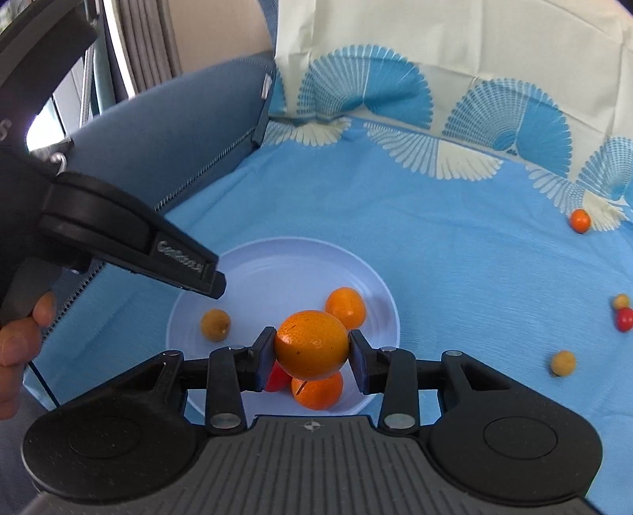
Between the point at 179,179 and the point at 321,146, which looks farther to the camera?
the point at 321,146

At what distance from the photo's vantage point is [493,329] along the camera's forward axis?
242 mm

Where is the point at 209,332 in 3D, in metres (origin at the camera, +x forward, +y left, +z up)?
(0.235, 0.087, -0.056)

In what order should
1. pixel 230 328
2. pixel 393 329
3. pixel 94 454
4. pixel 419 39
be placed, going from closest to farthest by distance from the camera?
pixel 94 454
pixel 393 329
pixel 230 328
pixel 419 39

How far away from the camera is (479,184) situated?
395mm

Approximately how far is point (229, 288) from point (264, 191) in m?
0.171

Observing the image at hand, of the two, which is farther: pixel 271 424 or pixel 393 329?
pixel 393 329

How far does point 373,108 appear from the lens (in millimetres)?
487

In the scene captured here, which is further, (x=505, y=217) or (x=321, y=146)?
(x=321, y=146)

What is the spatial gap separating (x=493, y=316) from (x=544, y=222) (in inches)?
8.41

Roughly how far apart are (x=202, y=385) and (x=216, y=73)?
54.3 cm

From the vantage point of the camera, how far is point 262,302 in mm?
272

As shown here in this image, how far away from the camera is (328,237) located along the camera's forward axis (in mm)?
334

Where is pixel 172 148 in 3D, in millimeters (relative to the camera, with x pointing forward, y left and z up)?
(346, 189, 158)

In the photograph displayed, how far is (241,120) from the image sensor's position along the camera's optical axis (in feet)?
1.530

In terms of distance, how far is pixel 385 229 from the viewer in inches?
13.39

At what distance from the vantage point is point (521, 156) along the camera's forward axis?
42.5cm

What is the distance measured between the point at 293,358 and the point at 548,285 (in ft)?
1.046

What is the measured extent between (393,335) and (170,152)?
34.8cm

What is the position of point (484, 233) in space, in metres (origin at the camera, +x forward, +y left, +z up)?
(0.328, -0.215, 0.041)

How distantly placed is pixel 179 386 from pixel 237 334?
0.177 metres

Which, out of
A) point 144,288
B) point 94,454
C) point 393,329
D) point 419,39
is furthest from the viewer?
point 419,39

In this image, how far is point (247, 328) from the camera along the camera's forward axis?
254 millimetres
